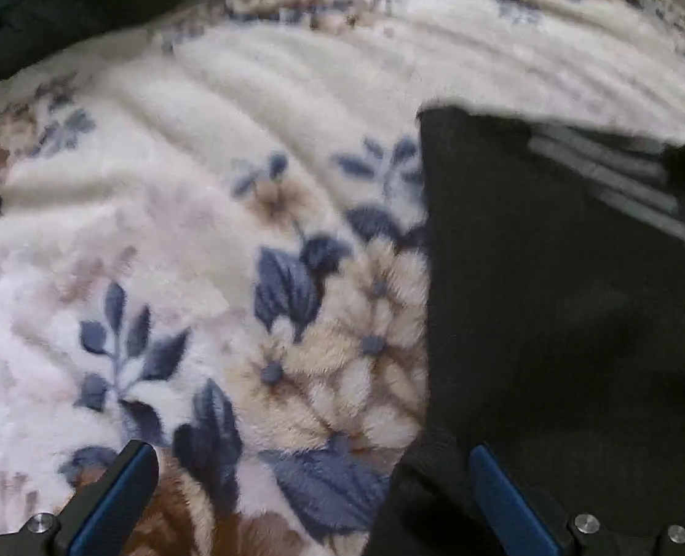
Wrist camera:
[request] So how far away from us is pixel column 469, row 303 in this picture (centimeters)? Tell me briefly.
[reply] Estimated at 16.4 centimeters.
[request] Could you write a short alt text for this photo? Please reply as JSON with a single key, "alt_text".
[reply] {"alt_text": "A robot gripper's view of black fabric with pale stripes lying on a cream blanket with a floral pattern."}
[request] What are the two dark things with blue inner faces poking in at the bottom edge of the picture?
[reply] They are the fingers of the gripper that the camera is mounted on.
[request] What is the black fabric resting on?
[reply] The black fabric is resting on a soft, flower-patterned blanket.
[request] Give the 3D distance separating the floral blanket seen at column 160, row 260 and pixel column 426, row 139. (Unit: centimeters) Tell me briefly.
[reply] Close to 16.7 centimeters.
